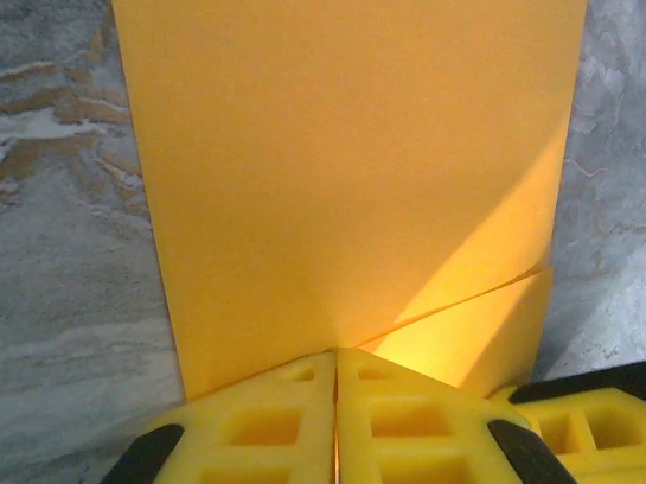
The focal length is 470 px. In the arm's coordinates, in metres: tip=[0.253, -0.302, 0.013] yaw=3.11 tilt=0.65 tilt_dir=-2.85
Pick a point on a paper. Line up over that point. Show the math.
Paper: pixel (349, 140)
Going straight down, the gripper lands at: (330, 374)
Gap right in the picture ~ 0.003 m
Gap up in the picture ~ 0.047 m
Picture right, in the arm's axes = (cos(yaw), sin(yaw)) = (cos(3.11), sin(3.11)) = (-1.000, 0.032)
Picture up, in the arm's axes = (-sin(yaw), cos(yaw)) = (-0.032, -1.000)
Move = gap right * picture right + gap up * picture up = 0.003 * (-1.000, 0.032) + 0.047 * (-0.032, -1.000) = (-0.005, -0.047) m
New position = tip + move = (0.253, -0.302) + (-0.005, -0.047) = (0.248, -0.349) m
Length of the move = sqrt((-0.005)**2 + (-0.047)**2) = 0.047 m
Lined up to begin with (within 0.02 m)? 0.047 >= 0.02, so no
